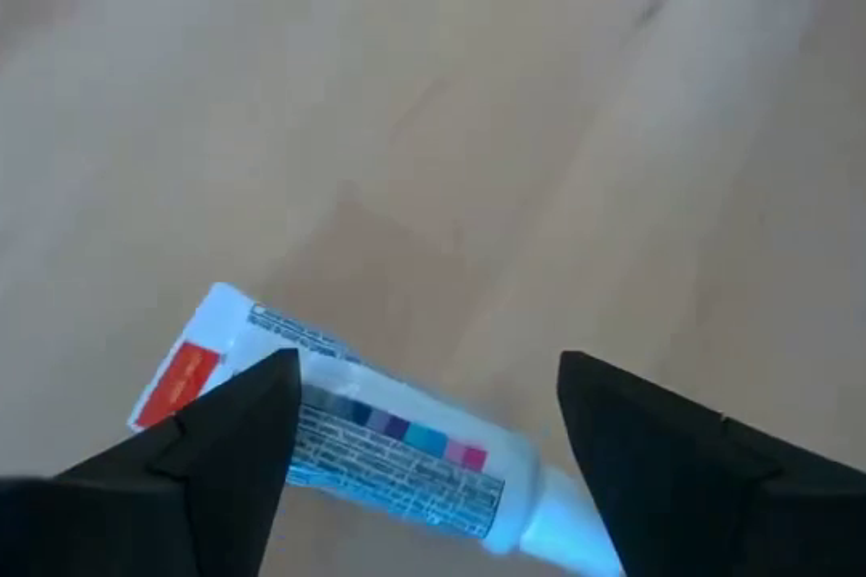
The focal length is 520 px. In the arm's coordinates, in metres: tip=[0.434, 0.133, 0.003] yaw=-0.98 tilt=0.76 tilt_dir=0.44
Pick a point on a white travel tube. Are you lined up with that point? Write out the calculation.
White travel tube: at (388, 441)
Going straight down, the gripper lands at: (430, 380)
Offset right in the image ≈ -0.010 m
Offset up in the image ≈ -0.014 m
Image right, in the arm's axes = (cos(yaw), sin(yaw)) = (cos(-0.98), sin(-0.98)) = (0.557, -0.830)
Image up, in the arm's axes = (-sin(yaw), cos(yaw)) = (0.830, 0.557)
Move = offset right * image right + offset up * image up = -0.010 * (0.557, -0.830) + (-0.014) * (0.830, 0.557) = (-0.017, 0.001) m
New position = tip + move = (0.434, 0.133) + (-0.017, 0.001) = (0.417, 0.134) m
Distance to move = sqrt((-0.017)^2 + 0.001^2) = 0.017 m
Lined up (within 0.02 m)? 0.017 < 0.02, so yes
